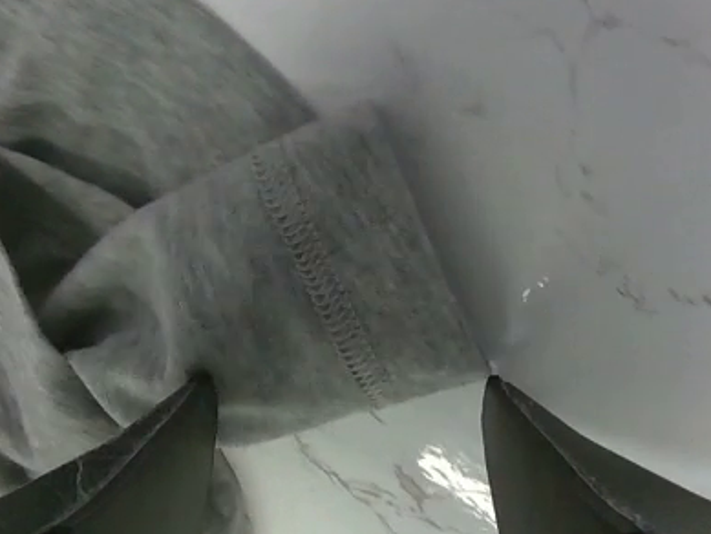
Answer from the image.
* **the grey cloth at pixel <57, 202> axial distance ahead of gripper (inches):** 2.2
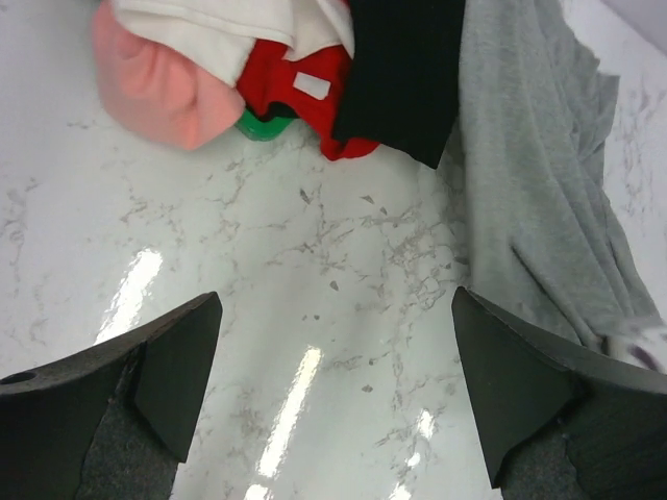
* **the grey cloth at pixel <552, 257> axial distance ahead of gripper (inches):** 8.4
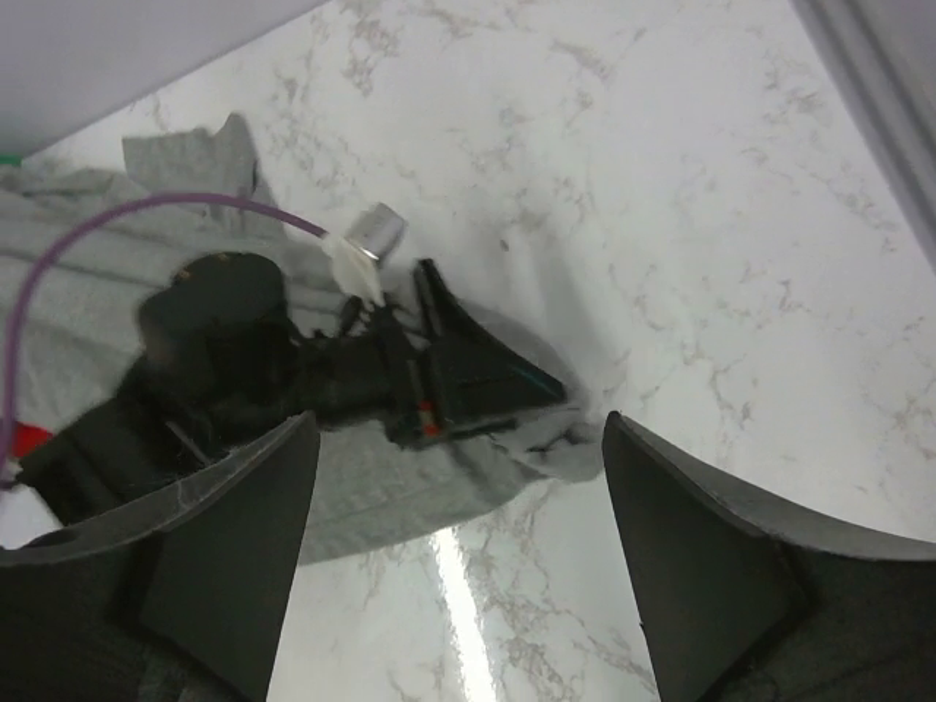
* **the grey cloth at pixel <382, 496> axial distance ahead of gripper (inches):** 5.3
